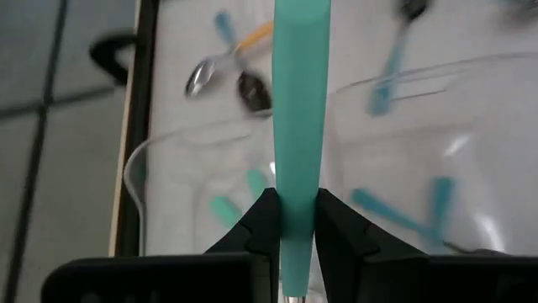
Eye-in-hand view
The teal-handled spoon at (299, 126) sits 4.1 cm from the gripper's fingertips.
